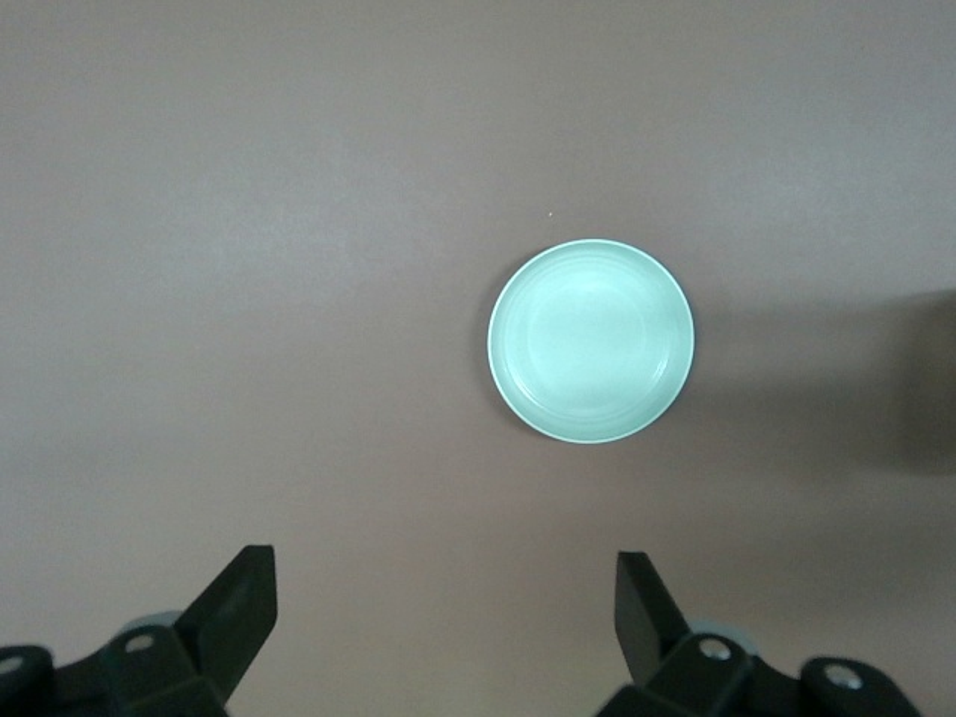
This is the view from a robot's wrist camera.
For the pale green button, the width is eighteen centimetres.
